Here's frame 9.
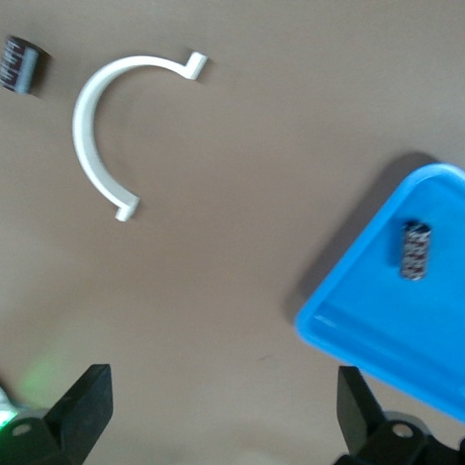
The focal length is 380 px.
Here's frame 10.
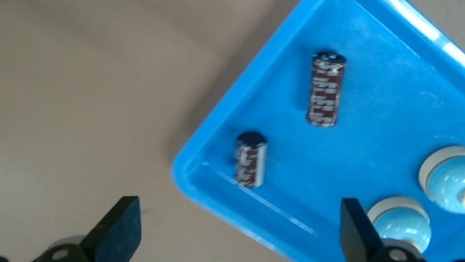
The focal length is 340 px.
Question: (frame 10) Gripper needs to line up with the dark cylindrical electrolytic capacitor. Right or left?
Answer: right

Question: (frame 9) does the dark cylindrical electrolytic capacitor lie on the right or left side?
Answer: right

